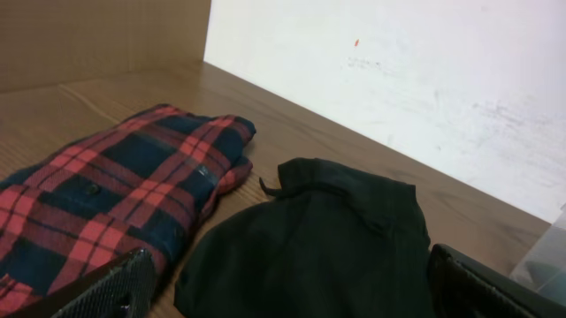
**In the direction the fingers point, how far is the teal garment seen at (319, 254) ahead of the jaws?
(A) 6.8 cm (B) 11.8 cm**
(B)

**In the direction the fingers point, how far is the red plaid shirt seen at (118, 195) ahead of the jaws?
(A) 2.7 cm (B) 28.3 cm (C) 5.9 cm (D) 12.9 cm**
(D)

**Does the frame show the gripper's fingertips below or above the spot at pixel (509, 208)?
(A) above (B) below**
(B)

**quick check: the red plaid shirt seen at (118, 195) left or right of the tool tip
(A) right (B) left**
(B)

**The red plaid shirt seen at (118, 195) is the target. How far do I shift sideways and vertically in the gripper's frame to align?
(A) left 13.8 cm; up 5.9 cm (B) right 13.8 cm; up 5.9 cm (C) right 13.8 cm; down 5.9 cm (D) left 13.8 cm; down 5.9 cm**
(D)

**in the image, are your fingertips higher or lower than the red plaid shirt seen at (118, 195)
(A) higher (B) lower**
(B)

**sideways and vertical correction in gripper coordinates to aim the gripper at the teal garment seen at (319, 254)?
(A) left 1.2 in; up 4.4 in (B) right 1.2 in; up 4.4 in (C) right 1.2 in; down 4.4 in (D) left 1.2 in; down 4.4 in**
(C)

